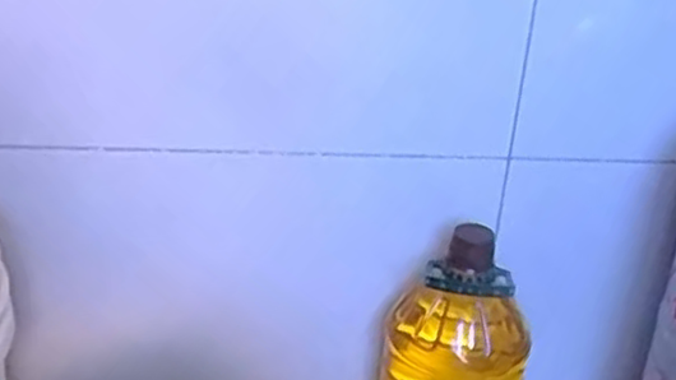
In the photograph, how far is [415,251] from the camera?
3.054ft

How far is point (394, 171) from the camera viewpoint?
0.886m

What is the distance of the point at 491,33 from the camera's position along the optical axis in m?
0.848

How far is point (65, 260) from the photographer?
2.907 ft

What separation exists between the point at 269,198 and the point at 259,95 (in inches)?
4.14

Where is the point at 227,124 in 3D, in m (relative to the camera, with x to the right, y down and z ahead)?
(-0.107, -0.064, 0.880)

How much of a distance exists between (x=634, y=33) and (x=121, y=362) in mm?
657

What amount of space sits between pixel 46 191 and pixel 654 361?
24.58 inches

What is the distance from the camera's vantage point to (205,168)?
0.880m

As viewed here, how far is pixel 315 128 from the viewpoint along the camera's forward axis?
87.2 cm

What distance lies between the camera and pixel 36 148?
86.1cm

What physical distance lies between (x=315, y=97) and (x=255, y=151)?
0.266ft

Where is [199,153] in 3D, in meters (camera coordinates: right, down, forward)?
(-0.133, -0.035, 0.871)

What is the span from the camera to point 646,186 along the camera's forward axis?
37.42 inches

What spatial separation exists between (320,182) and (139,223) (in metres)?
0.184

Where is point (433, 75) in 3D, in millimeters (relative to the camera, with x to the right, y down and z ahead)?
(99, -116, 876)

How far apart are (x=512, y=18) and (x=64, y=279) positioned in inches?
20.27

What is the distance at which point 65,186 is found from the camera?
87.0 cm
